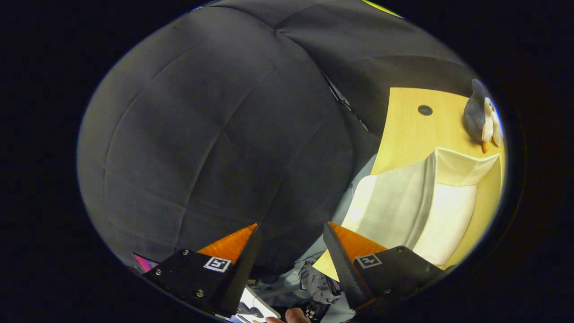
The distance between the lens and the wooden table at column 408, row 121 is 33.8 cm.
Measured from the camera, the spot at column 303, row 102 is 56.9 cm away.
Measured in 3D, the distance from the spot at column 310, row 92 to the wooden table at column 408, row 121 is 42.7 cm.
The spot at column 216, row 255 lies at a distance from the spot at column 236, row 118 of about 46.9 cm.
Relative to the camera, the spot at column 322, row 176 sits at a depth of 77.7 cm.
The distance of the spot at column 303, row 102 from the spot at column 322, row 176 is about 44.3 cm.
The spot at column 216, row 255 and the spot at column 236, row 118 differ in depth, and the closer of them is the spot at column 216, row 255.
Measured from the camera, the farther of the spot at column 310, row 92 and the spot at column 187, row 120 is the spot at column 310, row 92.
